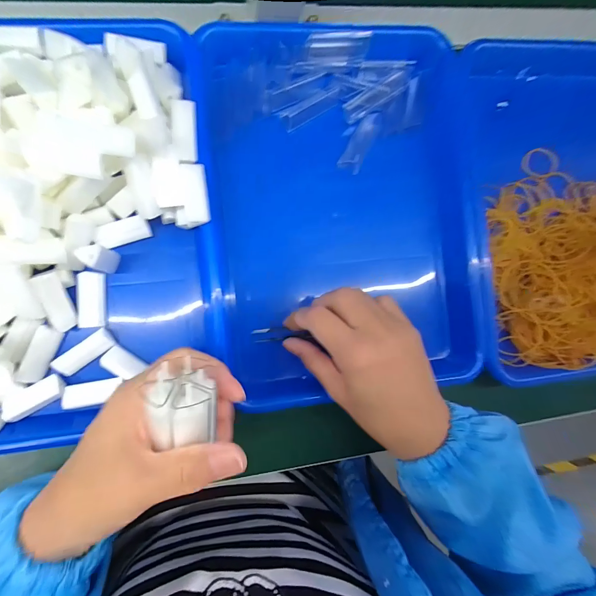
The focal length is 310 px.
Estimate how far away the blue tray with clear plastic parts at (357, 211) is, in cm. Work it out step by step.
Edge pixels: (291, 24), (320, 404)
Real size ~ 37.2 cm
Size in pixels = sqrt((320 - 291)**2 + (404 - 24)**2) = 381 px
Depth = focal length * real size / size in pixels = 310 * 37.2 / 381 = 30.3 cm
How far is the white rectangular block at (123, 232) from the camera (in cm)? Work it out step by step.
Edge pixels: (95, 241), (149, 225)
Real size ~ 4.8 cm
Size in pixels = sqrt((149 - 95)**2 + (241 - 225)**2) = 56 px
Depth = focal length * real size / size in pixels = 310 * 4.8 / 56 = 26.6 cm
